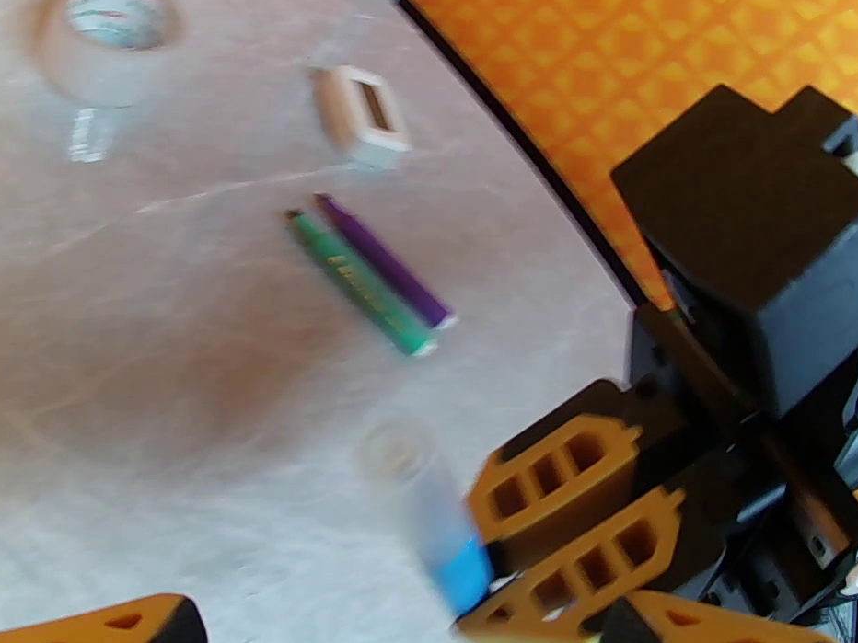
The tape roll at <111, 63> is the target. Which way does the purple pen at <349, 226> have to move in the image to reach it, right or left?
left

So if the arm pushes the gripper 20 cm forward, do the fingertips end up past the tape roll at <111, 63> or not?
no

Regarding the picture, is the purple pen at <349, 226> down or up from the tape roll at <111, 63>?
down

